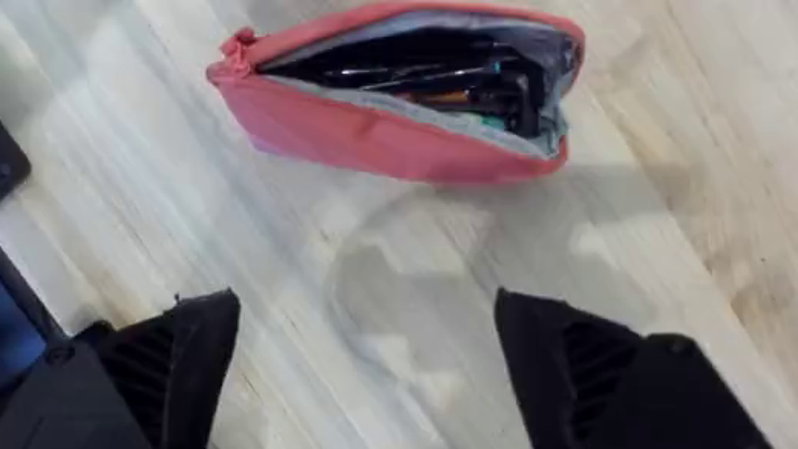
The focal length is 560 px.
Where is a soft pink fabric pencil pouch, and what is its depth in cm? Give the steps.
Location: (368, 131)
Endpoints: (207, 72), (560, 102)
Size in pixels = √((560 − 207)² + (102 − 72)²) = 354 px
True size ≈ 21.5 cm
Distance from the camera = focal length × true size / size in pixels = 560 × 21.5 / 354 = 34.0 cm
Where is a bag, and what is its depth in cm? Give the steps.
Location: (342, 92)
Endpoints: (207, 72), (560, 102)
Size in pixels = √((560 − 207)² + (102 − 72)²) = 354 px
True size ≈ 21.5 cm
Distance from the camera = focal length × true size / size in pixels = 560 × 21.5 / 354 = 34.0 cm
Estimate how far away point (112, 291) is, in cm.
46.4
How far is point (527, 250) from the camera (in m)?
0.403
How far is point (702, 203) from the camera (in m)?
0.378
